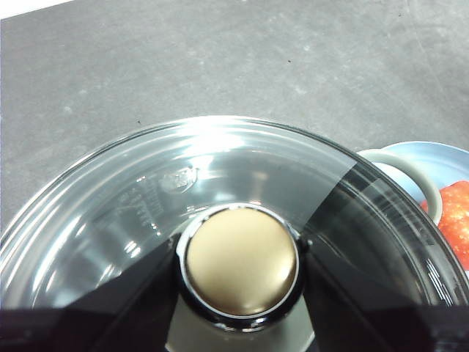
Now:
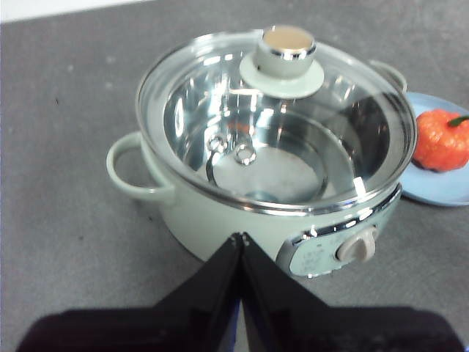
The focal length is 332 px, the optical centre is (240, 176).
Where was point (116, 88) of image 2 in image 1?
[6, 169]
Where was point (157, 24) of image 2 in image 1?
[63, 47]
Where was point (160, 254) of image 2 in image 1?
out of view
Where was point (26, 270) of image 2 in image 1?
out of view
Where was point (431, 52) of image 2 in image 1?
[429, 60]
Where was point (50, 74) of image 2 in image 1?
out of view
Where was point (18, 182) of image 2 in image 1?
out of view
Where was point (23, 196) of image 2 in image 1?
out of view
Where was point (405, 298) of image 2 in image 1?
out of view
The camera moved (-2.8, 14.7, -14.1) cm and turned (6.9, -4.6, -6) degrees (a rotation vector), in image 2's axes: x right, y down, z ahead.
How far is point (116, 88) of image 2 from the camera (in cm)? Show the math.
Same point in image 1: (6, 169)
Lens distortion: small
Without the rotation = (6, 169) rotated by (-6.9, 4.6, 6) degrees = (44, 186)
Shift in y = 186 − 88 = 98 px
Pixels from centre = 186 − 176 = 10 px
Depth = (focal length × move down − pixels from centre × move ahead) / shift = (332 × 14.7 − 10 × (-14.1)) / 98 = (4880.4 − (-141)) / 98 = 5021.4 / 98 = 51.2 cm
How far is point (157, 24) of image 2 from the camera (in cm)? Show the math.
Same point in image 1: (63, 47)
Lens distortion: small
Without the rotation = (63, 47) rotated by (-6.9, 4.6, 6) degrees = (113, 80)
Shift in y = 80 − 24 = 56 px
Pixels from centre = 80 − 176 = -96 px
Depth = (focal length × move down − pixels from centre × move ahead) / shift = (332 × 14.7 − (-96) × (-14.1)) / 56 = (4880.4 − 1353.6) / 56 = 3526.8 / 56 = 63.0 cm
